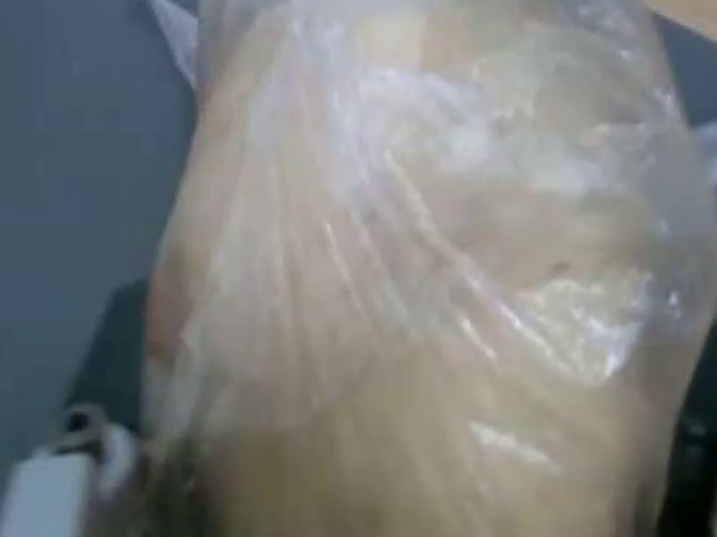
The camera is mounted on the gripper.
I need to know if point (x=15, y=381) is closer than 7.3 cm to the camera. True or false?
False.
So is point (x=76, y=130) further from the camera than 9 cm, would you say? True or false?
True.
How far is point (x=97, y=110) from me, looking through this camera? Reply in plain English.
About 14.5 cm.
